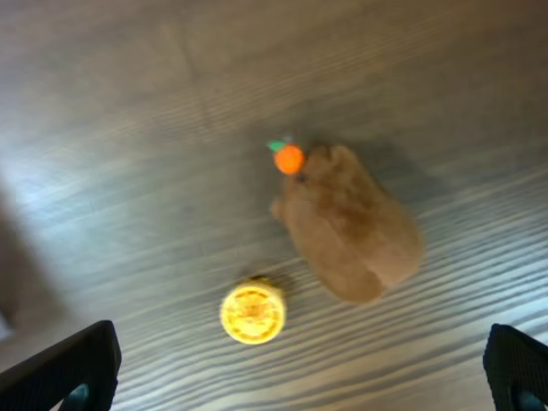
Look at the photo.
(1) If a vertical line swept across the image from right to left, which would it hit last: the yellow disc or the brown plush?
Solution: the yellow disc
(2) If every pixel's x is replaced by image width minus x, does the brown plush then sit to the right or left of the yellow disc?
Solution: left
